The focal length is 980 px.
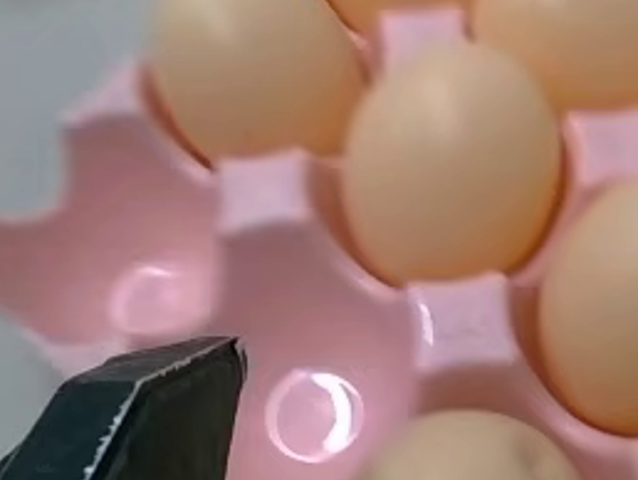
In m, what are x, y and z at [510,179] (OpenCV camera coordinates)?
(0.033, -0.011, 0.167)

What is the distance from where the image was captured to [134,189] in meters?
0.210

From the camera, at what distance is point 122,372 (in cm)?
8.0

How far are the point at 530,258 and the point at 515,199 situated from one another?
0.45 inches

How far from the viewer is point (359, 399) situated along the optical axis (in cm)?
17.7

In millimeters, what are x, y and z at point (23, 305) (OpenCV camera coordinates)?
(-55, 13, 194)

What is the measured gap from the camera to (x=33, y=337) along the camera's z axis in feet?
0.616

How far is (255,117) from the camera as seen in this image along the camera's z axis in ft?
0.639

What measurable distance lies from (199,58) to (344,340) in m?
0.061

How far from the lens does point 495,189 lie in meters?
0.167

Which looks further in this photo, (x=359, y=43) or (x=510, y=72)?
(x=359, y=43)

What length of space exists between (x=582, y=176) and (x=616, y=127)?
0.014 meters

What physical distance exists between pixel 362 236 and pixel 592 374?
49 mm

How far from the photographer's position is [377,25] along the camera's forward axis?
20.5cm

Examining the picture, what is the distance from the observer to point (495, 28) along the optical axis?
0.187 metres

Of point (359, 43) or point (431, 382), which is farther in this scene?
point (359, 43)

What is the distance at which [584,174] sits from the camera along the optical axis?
16.9 cm

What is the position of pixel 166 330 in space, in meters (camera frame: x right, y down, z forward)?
(-0.029, 0.018, 0.196)

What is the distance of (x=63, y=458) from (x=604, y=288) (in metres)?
0.104

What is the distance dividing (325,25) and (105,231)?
0.062 meters
